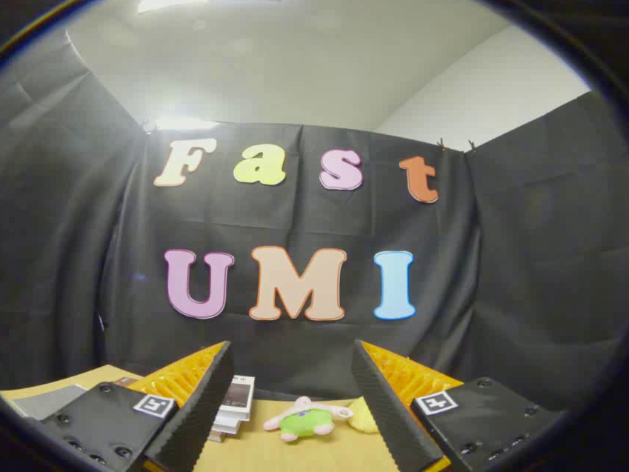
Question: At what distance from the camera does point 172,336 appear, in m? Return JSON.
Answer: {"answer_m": 0.807}

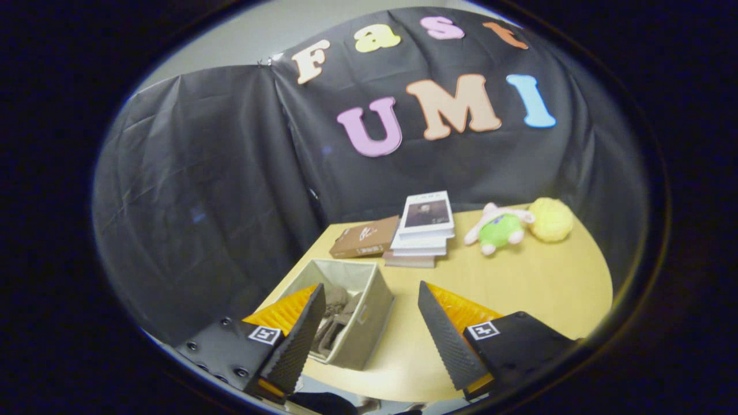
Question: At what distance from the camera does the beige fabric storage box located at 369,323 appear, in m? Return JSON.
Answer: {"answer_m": 0.306}

